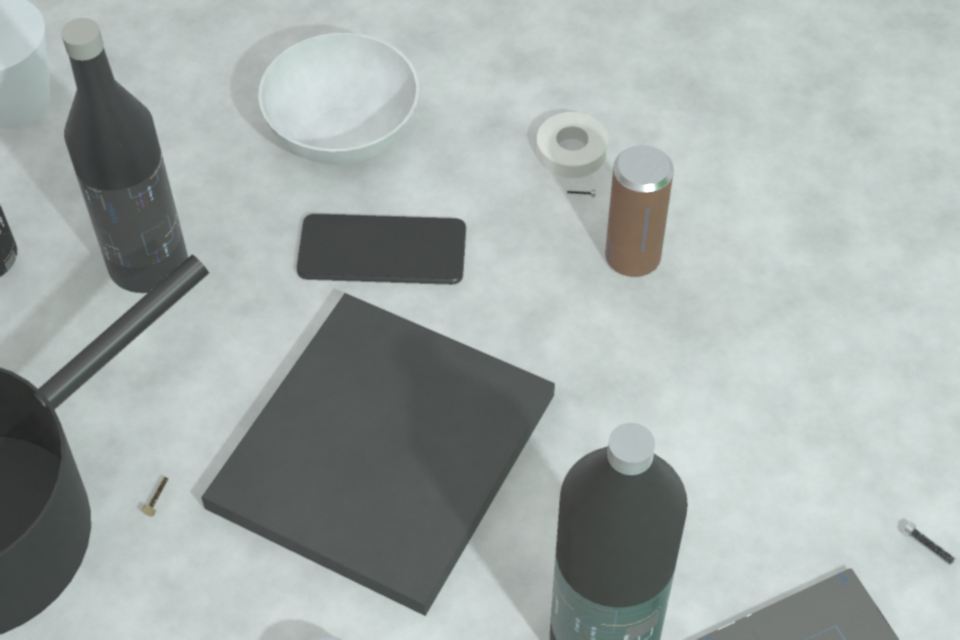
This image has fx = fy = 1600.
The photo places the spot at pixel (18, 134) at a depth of 1.60 meters.
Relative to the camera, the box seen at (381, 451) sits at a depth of 1.36 meters.
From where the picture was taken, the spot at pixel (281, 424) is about 1.38 meters away.
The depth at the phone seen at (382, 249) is 1.50 meters.
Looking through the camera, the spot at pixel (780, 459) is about 1.38 meters away.
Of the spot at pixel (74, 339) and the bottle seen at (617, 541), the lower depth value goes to the bottle seen at (617, 541).
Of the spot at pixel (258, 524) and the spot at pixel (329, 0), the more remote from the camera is the spot at pixel (329, 0).
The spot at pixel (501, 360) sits 1.42 meters from the camera.
